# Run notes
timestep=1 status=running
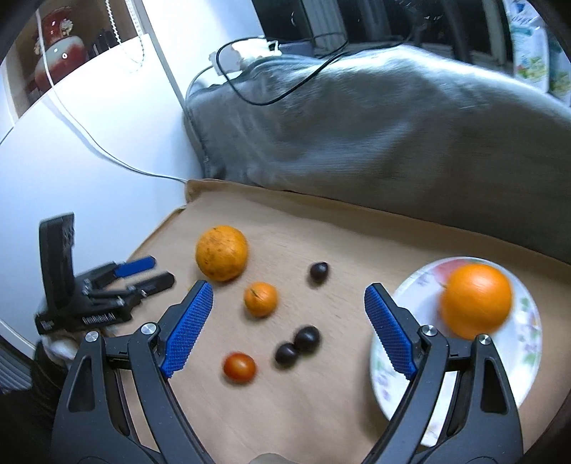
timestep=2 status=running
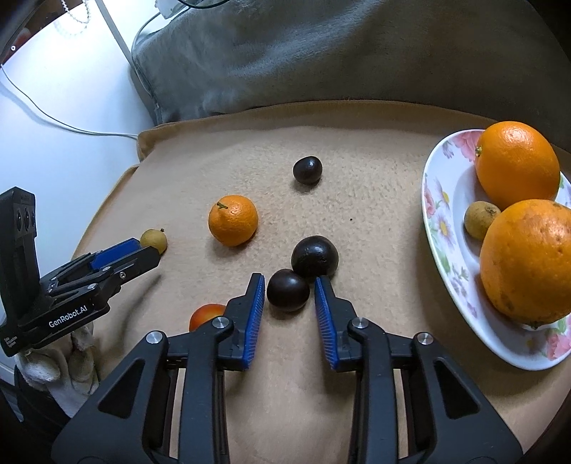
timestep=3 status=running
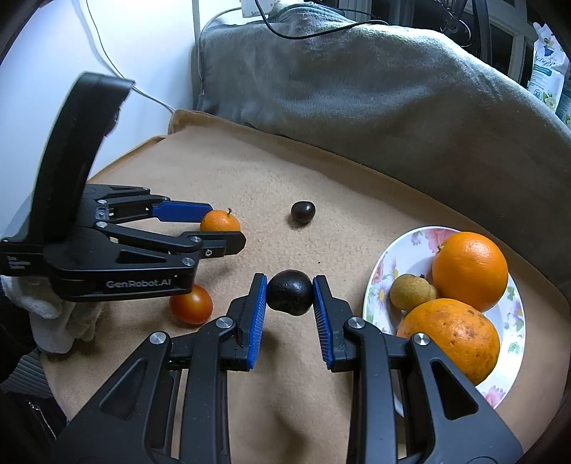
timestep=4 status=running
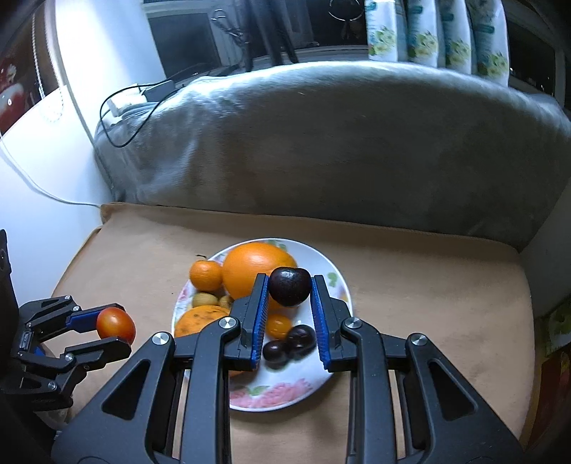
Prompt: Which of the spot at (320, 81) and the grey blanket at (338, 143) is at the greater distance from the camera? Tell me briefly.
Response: Probably the grey blanket at (338, 143).

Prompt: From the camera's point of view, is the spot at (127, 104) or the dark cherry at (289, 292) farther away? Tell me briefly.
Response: The spot at (127, 104) lies farther out.

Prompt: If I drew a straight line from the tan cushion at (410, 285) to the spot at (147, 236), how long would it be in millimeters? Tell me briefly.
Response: Approximately 416mm.

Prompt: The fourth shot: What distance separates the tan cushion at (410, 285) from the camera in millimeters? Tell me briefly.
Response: Close to 193mm.

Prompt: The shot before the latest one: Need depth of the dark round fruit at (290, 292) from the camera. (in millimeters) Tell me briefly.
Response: It's about 113mm away.

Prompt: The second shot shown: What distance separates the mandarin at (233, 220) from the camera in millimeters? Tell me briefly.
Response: Approximately 143mm.

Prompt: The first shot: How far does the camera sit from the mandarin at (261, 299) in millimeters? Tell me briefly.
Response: Roughly 213mm.

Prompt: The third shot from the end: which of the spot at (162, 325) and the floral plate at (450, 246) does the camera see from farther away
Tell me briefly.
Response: The spot at (162, 325) sits farther back.

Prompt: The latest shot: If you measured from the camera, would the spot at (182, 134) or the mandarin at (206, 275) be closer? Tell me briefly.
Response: It looks like the mandarin at (206, 275) is nearer.

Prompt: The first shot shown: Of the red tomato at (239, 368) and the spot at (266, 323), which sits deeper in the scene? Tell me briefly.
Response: The spot at (266, 323) sits farther back.

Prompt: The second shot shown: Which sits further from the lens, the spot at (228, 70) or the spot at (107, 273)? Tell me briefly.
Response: The more distant is the spot at (228, 70).

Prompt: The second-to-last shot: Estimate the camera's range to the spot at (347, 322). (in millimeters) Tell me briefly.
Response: Depth: 80mm.

